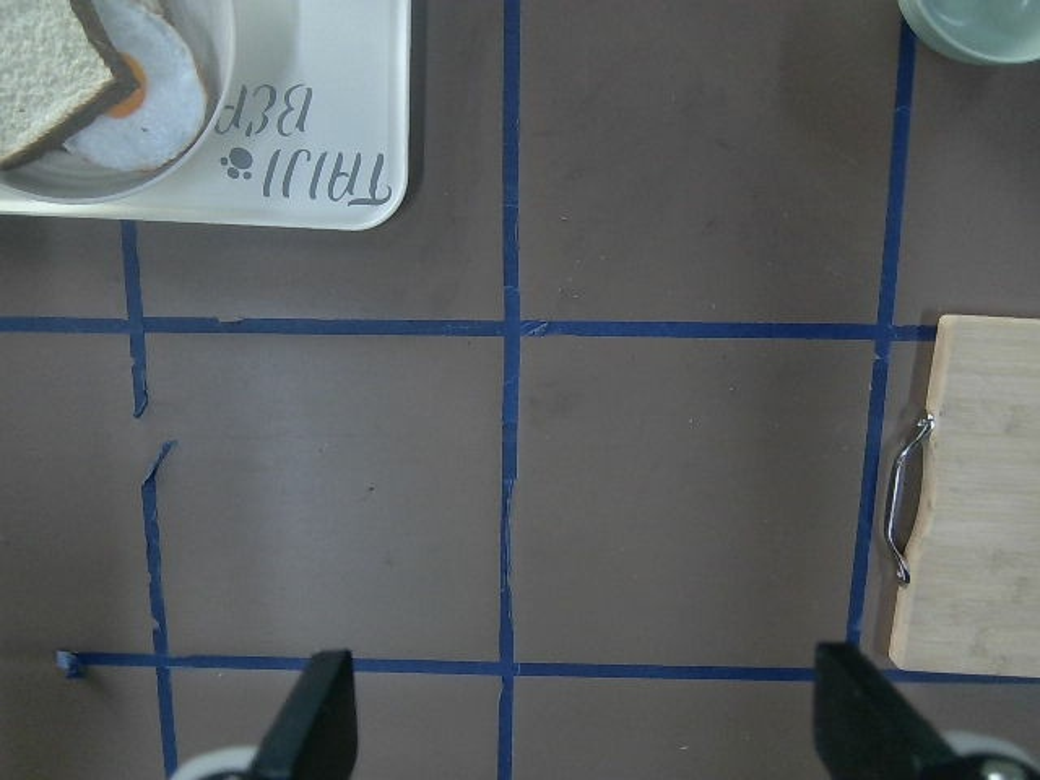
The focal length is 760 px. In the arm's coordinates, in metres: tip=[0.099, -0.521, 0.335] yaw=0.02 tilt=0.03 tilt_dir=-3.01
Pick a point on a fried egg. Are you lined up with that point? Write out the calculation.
Fried egg: pixel (156, 122)
Spot straight below the gripper: (558, 418)
Offset right in the picture ≈ -0.239 m
Offset up in the picture ≈ 0.190 m
Picture right, in the arm's axes = (cos(yaw), sin(yaw)) = (cos(0.02), sin(0.02)) = (1.000, 0.020)
Picture up, in the arm's axes = (-sin(yaw), cos(yaw)) = (-0.020, 1.000)
Move = offset right × picture right + offset up × picture up = -0.239 × (1.000, 0.020) + 0.190 × (-0.020, 1.000) = (-0.243, 0.185) m
Target = tip + move = (0.099, -0.521) + (-0.243, 0.185) = (-0.144, -0.336) m
Distance to move = √((-0.243)² + 0.185²) = 0.305 m
Lined up (within 0.02 m)? 0.305 ≥ 0.02, so no
